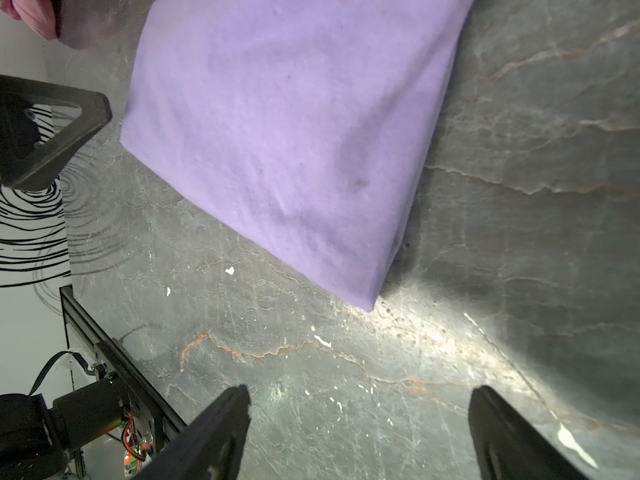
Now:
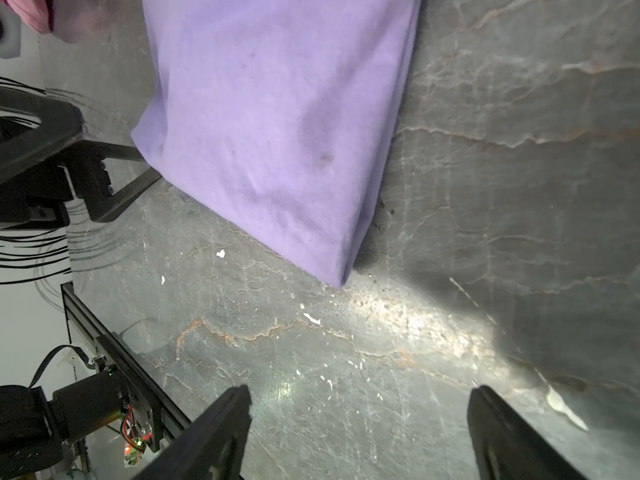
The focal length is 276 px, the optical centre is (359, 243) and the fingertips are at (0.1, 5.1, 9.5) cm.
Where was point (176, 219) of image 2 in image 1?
[183, 233]
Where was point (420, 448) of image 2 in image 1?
[429, 474]
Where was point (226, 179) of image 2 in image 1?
[251, 198]
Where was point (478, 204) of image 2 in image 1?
[494, 245]
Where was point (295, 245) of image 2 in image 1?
[325, 269]
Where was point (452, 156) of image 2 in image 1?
[469, 197]
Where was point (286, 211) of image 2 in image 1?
[316, 234]
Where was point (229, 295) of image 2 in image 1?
[237, 312]
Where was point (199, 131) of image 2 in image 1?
[219, 146]
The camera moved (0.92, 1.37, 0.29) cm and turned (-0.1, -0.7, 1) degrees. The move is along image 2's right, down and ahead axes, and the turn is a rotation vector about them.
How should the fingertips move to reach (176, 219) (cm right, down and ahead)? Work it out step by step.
Match in image 1: (183, 233)
Lens distortion: small, but non-square pixels can throw off triangulation
Estimated depth ≈ 24.8 cm
Right of the camera ≈ -16.5 cm
Down from the camera ≈ -2.0 cm
Offset = (right, down, depth) − fingertips = (-16.5, -2.0, 24.8) − (0.1, 5.1, 9.5) = (-16.6, -7.1, 15.3) cm
If I closed now, would that point be between the fingertips? no
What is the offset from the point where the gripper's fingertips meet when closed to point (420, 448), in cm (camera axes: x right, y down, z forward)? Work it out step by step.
Match in image 1: (429, 474)
Lens distortion: small, but non-square pixels can throw off triangulation
Estimated depth ≈ 13.9 cm
Right of the camera ≈ 3.1 cm
Down from the camera ≈ 9.6 cm
Offset = (right, down, depth) − fingertips = (3.1, 9.6, 13.9) − (0.1, 5.1, 9.5) = (3.0, 4.5, 4.4) cm
If I closed now, would that point be between the fingertips? no
